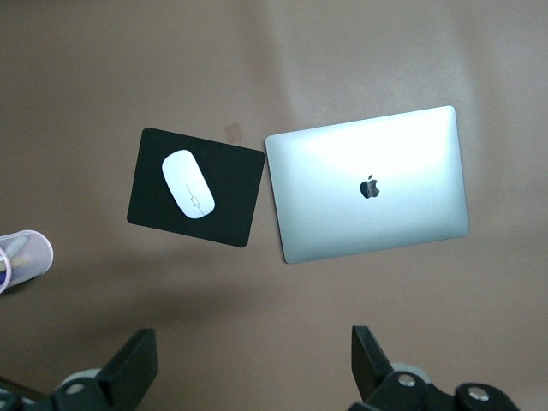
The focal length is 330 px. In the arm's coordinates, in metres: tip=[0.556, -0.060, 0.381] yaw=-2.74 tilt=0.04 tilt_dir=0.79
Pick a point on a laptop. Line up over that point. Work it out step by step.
Laptop: pixel (364, 186)
Where the gripper would land: (280, 223)
Error right in the image: about 0.135 m
Error up in the image: about 0.058 m
Image right, in the arm's axes = (cos(yaw), sin(yaw)) = (cos(-2.74), sin(-2.74)) = (-0.920, -0.391)
Image up, in the arm's axes = (-sin(yaw), cos(yaw)) = (0.391, -0.920)
Move = error right * image right + error up * image up = 0.135 * (-0.920, -0.391) + 0.058 * (0.391, -0.920) = (-0.102, -0.106) m
New position = tip + move = (0.556, -0.060) + (-0.102, -0.106) = (0.454, -0.166) m
Distance to move = sqrt((-0.102)^2 + (-0.106)^2) = 0.147 m
Lined up before moving (within 0.02 m)? 0.147 >= 0.02, so no
